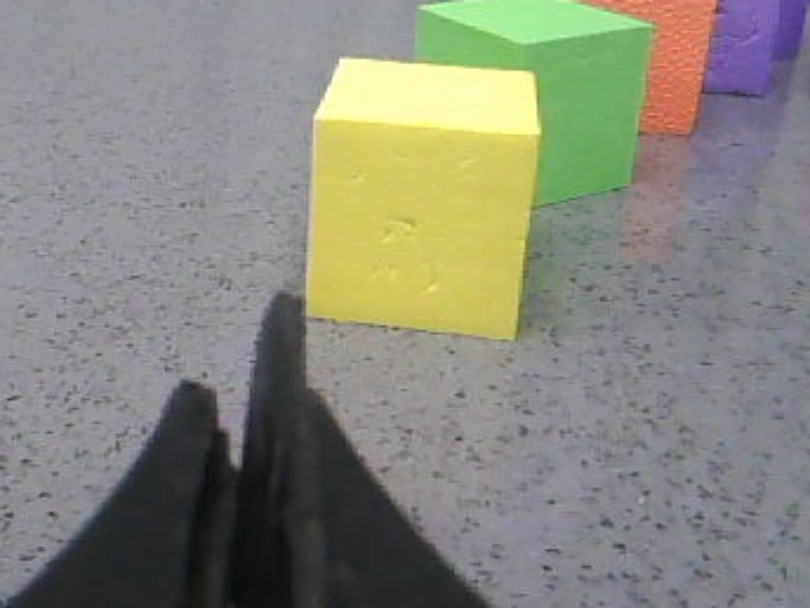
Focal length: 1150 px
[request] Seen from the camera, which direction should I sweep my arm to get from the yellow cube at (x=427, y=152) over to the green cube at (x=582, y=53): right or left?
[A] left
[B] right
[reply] B
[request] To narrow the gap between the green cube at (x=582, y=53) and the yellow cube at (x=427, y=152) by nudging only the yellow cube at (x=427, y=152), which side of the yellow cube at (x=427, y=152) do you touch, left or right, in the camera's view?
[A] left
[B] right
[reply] A
